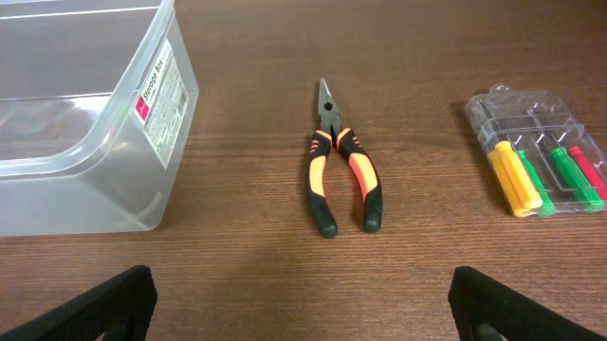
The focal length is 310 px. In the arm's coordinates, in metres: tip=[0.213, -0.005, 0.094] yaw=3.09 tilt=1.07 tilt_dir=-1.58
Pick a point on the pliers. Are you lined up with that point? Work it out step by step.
Pliers: pixel (361, 171)
Where the gripper would land if lowered vertically: (312, 337)
Offset right in the image ≈ 0.038 m
Offset up in the image ≈ 0.106 m
Image right, in the arm's axes = (cos(yaw), sin(yaw)) = (cos(3.09), sin(3.09)) = (-0.999, 0.052)
Image up, in the arm's axes = (-sin(yaw), cos(yaw)) = (-0.052, -0.999)
Move = offset right × image right + offset up × image up = 0.038 × (-0.999, 0.052) + 0.106 × (-0.052, -0.999) = (-0.043, -0.104) m
New position = tip + move = (0.213, -0.005) + (-0.043, -0.104) = (0.170, -0.109) m
Distance to move = √((-0.043)² + (-0.104)²) = 0.113 m
Lined up (within 0.02 m)? 0.113 ≥ 0.02, so no
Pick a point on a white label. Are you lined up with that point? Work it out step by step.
White label: pixel (156, 99)
Where the gripper would land if lowered vertically: (312, 337)
Offset right in the image ≈ -0.104 m
Offset up in the image ≈ 0.137 m
Image right, in the arm's axes = (cos(yaw), sin(yaw)) = (cos(3.09), sin(3.09)) = (-0.999, 0.052)
Image up, in the arm's axes = (-sin(yaw), cos(yaw)) = (-0.052, -0.999)
Move = offset right × image right + offset up × image up = -0.104 × (-0.999, 0.052) + 0.137 × (-0.052, -0.999) = (0.097, -0.142) m
New position = tip + move = (0.213, -0.005) + (0.097, -0.142) = (0.310, -0.147) m
Distance to move = √(0.097² + (-0.142)²) = 0.172 m
Lined up (within 0.02 m)? 0.172 ≥ 0.02, so no
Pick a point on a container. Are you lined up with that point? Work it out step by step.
Container: pixel (85, 142)
Where the gripper would land if lowered vertically: (312, 337)
Offset right in the image ≈ -0.113 m
Offset up in the image ≈ 0.075 m
Image right, in the arm's axes = (cos(yaw), sin(yaw)) = (cos(3.09), sin(3.09)) = (-0.999, 0.052)
Image up, in the arm's axes = (-sin(yaw), cos(yaw)) = (-0.052, -0.999)
Move = offset right × image right + offset up × image up = -0.113 × (-0.999, 0.052) + 0.075 × (-0.052, -0.999) = (0.109, -0.081) m
New position = tip + move = (0.213, -0.005) + (0.109, -0.081) = (0.322, -0.086) m
Distance to move = √(0.109² + (-0.081)²) = 0.136 m
Lined up (within 0.02 m)? 0.136 ≥ 0.02, so no
